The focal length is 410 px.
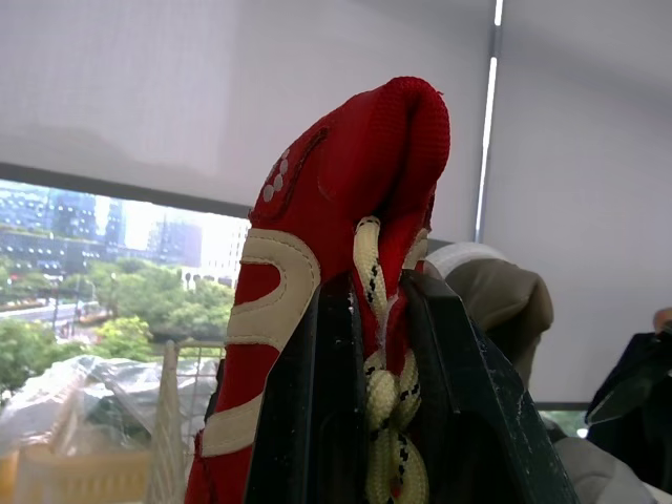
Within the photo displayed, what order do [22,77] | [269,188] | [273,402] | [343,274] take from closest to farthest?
[273,402]
[343,274]
[269,188]
[22,77]

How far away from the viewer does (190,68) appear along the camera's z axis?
0.90 metres

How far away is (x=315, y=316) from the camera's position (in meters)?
0.07

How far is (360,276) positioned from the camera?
0.08m

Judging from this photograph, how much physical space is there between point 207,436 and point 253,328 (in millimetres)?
37

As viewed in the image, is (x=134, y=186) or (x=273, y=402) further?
(x=134, y=186)

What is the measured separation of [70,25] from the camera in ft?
2.72

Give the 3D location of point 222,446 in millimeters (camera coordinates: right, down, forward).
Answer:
(-34, 56, 120)

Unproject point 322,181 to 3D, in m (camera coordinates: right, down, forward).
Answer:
(-0.004, -0.017, 0.100)

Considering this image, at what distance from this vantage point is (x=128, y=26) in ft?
2.82

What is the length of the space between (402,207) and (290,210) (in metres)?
0.04

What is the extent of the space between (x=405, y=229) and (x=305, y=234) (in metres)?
0.03

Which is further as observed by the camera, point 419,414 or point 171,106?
point 171,106

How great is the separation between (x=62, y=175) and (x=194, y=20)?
1.427ft

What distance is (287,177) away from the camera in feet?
0.38

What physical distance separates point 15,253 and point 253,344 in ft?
3.35

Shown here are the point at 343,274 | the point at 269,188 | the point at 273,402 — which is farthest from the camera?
the point at 269,188

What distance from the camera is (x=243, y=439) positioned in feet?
0.38

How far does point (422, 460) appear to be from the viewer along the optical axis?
0.07 metres

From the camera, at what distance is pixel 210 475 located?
0.12 meters

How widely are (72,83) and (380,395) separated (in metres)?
1.02

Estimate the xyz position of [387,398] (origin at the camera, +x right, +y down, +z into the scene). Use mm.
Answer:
(8, 24, 68)

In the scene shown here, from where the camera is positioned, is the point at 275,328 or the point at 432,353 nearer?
the point at 432,353
